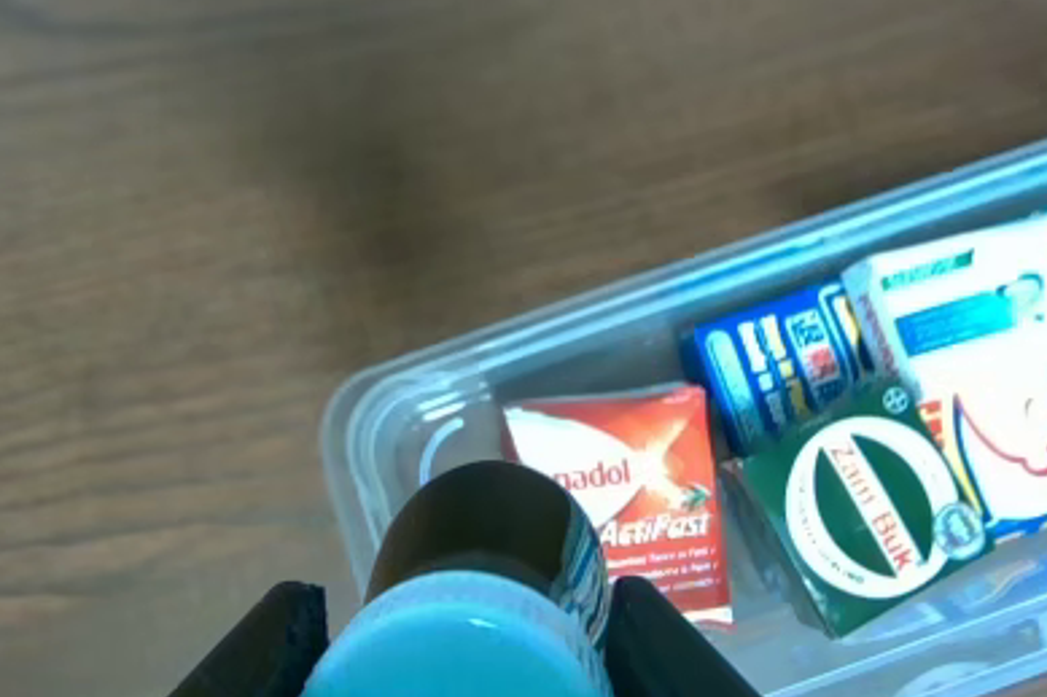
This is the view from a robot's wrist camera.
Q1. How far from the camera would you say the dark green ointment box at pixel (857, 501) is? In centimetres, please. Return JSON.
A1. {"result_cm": 27}

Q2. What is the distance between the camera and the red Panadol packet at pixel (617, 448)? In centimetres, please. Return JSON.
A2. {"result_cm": 29}

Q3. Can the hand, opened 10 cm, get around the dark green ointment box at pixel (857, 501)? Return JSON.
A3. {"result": true}

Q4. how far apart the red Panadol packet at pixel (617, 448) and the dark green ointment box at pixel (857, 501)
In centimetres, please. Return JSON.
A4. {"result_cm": 8}

